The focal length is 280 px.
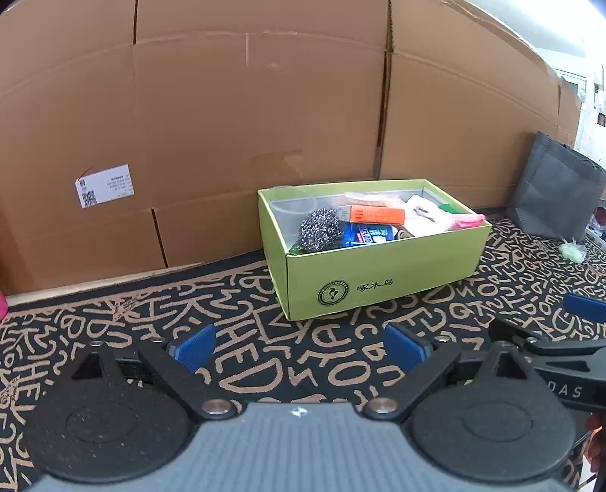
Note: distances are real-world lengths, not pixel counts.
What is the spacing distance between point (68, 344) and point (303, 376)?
26.9 cm

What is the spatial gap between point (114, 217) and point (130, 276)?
91 millimetres

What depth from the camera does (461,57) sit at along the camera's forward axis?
32.0cm

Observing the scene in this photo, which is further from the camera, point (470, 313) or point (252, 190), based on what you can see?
point (252, 190)

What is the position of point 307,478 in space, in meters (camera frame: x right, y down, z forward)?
(0.001, 0.038, 0.037)

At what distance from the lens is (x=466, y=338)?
26.2cm

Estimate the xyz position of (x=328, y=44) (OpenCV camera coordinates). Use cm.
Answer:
(3.2, -26.1, 27.2)

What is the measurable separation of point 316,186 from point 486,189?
1.337 ft

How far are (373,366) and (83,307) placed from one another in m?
0.35

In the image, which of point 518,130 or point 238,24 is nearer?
point 238,24

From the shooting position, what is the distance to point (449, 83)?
344mm

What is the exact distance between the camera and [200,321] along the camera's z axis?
28.2 cm

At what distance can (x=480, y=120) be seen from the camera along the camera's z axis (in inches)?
15.67

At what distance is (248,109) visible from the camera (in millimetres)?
294

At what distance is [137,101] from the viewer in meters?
0.25

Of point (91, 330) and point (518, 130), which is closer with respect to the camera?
point (91, 330)

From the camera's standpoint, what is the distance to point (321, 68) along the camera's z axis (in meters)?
0.29

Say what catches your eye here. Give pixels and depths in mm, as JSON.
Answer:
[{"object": "orange carton", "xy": [375, 215], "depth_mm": 303}, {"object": "steel scourer", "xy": [318, 229], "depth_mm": 319}]
